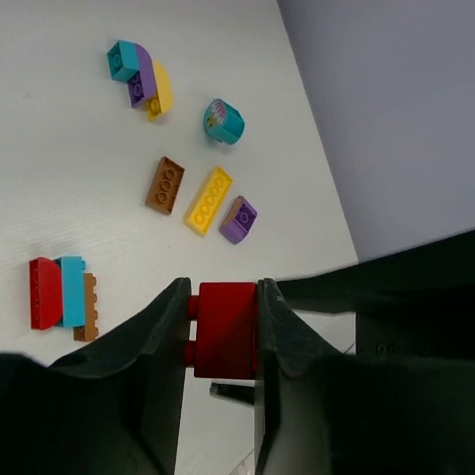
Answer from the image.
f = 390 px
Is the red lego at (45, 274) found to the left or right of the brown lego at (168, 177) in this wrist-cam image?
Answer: Left.
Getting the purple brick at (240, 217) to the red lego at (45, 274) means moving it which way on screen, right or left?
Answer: Left.
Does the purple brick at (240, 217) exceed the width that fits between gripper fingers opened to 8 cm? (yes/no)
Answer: No.
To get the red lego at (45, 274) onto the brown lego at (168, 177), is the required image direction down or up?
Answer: Up.
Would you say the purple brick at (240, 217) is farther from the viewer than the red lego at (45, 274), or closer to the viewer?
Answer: Farther.
